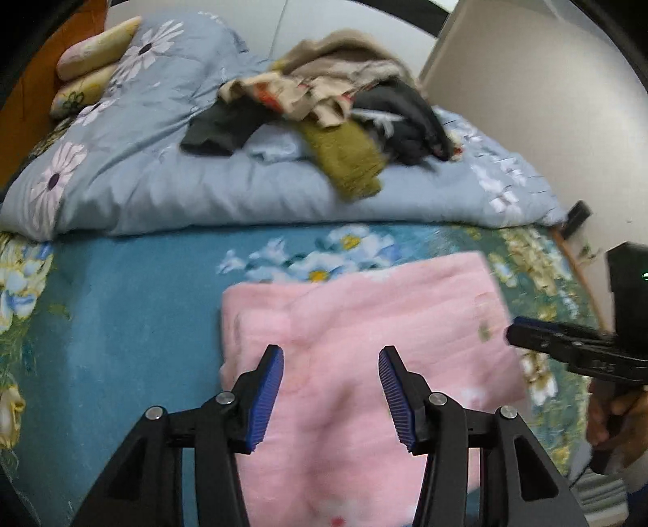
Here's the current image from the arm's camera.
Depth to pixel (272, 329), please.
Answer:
18.1cm
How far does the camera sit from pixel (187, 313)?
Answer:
20.9cm
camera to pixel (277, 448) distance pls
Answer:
14.2cm
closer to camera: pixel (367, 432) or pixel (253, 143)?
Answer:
pixel (367, 432)
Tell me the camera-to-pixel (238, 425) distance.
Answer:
6.8cm
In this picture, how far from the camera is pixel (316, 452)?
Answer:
14.7cm
